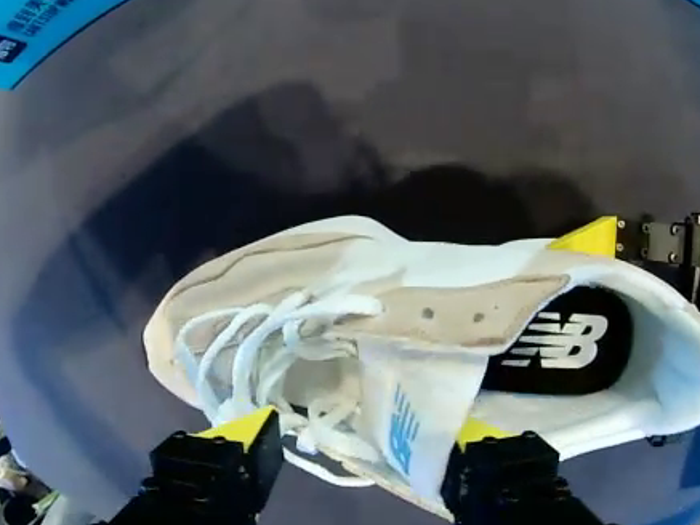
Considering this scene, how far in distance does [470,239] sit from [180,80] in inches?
8.98

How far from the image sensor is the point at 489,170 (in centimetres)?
17.9

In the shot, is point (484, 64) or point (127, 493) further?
point (127, 493)

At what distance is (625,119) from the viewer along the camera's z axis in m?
0.157

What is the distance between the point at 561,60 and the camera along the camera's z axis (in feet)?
0.528

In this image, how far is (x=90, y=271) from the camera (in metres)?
0.230

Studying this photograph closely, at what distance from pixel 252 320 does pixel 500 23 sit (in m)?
0.228

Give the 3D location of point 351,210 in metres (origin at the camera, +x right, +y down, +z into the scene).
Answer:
(0.001, -0.030, 0.193)

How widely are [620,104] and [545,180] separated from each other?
0.092m

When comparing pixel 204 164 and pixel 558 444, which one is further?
pixel 204 164

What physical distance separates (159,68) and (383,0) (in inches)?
6.80

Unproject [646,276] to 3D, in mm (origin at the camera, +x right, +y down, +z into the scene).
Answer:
(114, 3, 93)

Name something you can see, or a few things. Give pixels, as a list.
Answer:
- shoe tongue (409, 426)

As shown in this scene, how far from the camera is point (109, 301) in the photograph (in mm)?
229

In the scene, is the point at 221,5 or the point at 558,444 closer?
the point at 558,444

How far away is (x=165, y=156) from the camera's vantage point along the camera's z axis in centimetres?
20.7

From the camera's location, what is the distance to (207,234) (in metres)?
0.208

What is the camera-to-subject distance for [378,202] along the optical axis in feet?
0.624
